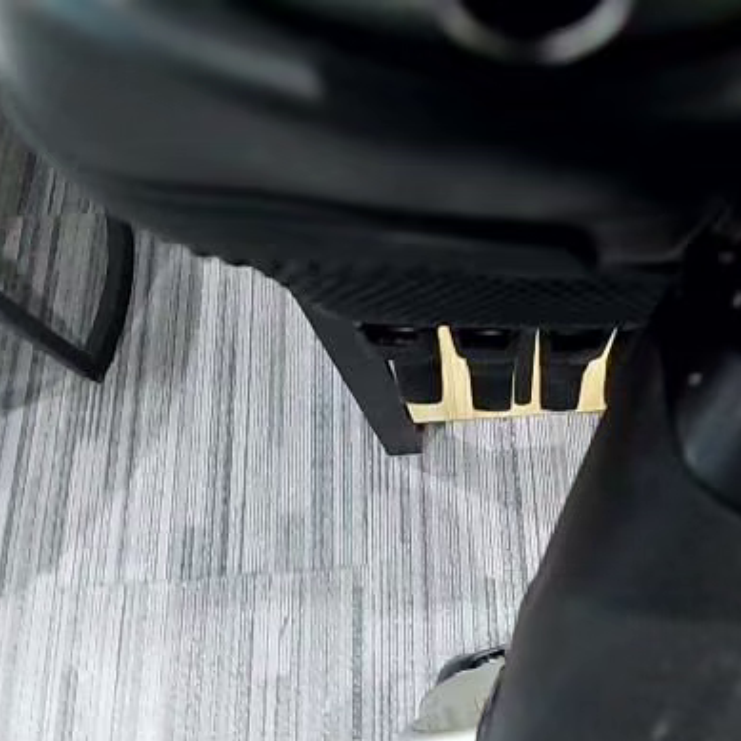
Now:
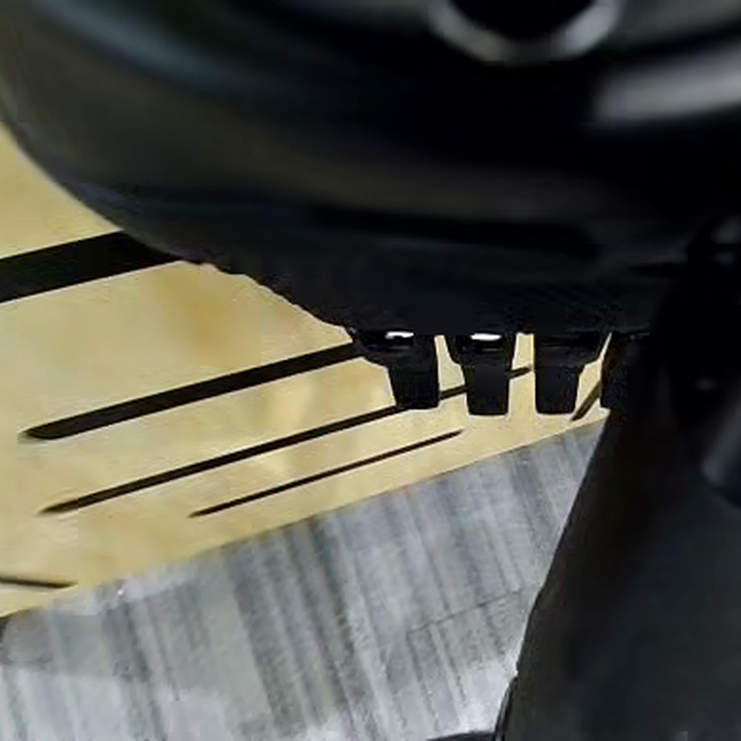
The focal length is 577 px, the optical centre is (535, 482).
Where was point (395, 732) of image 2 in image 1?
hidden
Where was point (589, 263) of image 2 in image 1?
on the gripper
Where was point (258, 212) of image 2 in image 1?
on the gripper
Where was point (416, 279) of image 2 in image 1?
on the gripper
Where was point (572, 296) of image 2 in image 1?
on the gripper
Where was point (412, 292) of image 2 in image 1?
on the gripper
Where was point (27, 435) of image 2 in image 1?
hidden
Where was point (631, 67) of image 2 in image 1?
on the gripper
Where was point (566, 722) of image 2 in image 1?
on the gripper
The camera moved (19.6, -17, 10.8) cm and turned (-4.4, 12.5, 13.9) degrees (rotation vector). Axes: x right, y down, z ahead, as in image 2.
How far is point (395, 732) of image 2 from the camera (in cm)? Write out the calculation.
In image 1: hidden, so can't triangulate
Depth ≈ 64.9 cm
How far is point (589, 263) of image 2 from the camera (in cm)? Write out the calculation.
In image 1: it moves with the camera, so can't triangulate
Depth ≈ 6.1 cm
